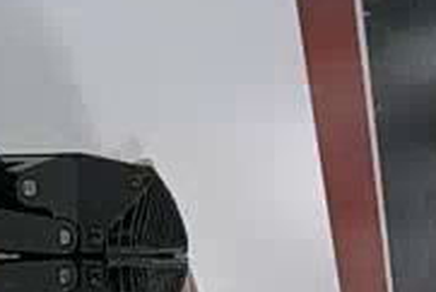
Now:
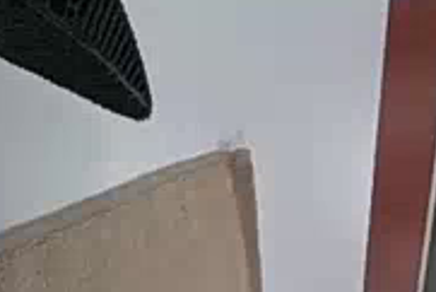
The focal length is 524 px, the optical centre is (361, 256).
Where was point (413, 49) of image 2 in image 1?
[322, 38]
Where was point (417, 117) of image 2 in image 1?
[344, 106]
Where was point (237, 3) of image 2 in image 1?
out of view
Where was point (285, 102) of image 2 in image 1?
[188, 87]
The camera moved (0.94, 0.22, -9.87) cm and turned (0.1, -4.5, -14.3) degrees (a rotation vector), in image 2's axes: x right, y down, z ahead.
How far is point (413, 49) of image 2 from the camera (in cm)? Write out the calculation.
Same point in image 1: (322, 38)
Lens distortion: small
Without the rotation = (322, 38) rotated by (-0.1, 4.5, 14.3) degrees = (418, 41)
Parallax in y = 41 - 49 = -8 px, too small to triangulate
Depth ≈ 250.4 cm
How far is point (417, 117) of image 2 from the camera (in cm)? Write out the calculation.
Same point in image 1: (344, 106)
Lens distortion: small
Without the rotation = (344, 106) rotated by (-0.1, 4.5, 14.3) degrees = (422, 112)
Parallax in x = 422 - 417 = 5 px, too small to triangulate
Depth ≈ 275.2 cm
